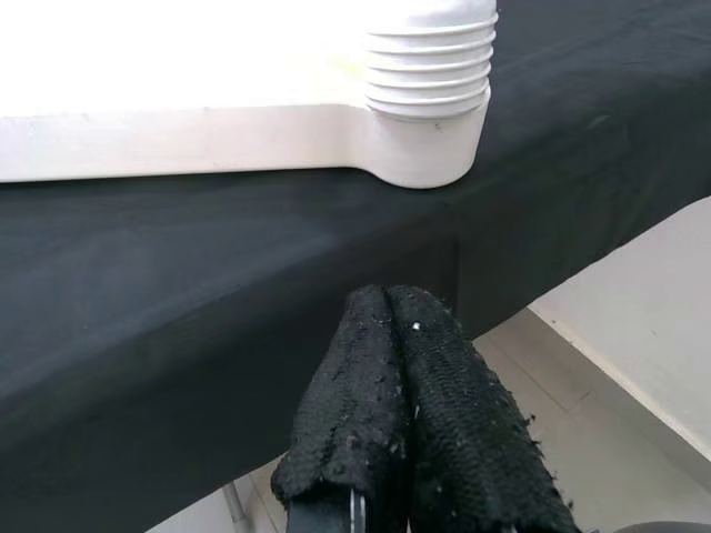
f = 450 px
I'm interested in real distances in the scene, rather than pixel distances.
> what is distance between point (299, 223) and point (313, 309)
Straight line: 0.040 metres.
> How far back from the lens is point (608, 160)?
Its depth is about 0.264 metres.
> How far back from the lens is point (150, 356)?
0.185 metres, roughly.
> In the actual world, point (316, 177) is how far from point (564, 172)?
Somewhere around 0.140 metres.
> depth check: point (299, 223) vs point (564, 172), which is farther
Point (564, 172), I'd say.
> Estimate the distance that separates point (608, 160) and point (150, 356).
Approximately 0.265 metres.
